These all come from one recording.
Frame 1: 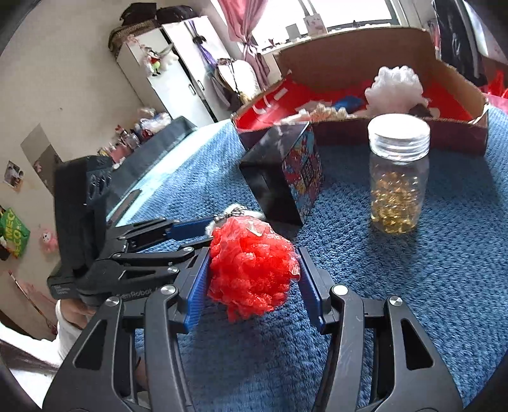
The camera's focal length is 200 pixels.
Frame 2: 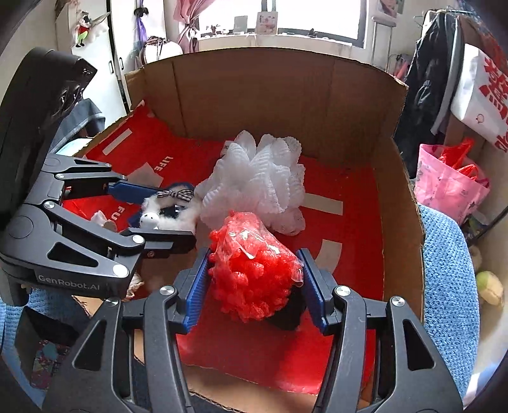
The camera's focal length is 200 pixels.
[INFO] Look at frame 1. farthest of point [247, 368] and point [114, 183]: point [114, 183]
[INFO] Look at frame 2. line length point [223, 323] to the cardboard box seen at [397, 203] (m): 0.161
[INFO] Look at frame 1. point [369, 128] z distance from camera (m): 0.096
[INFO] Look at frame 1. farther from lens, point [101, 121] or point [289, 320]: point [101, 121]
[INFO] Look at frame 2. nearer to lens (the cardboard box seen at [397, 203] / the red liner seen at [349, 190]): cardboard box
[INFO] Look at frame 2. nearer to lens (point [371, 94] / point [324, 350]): point [324, 350]
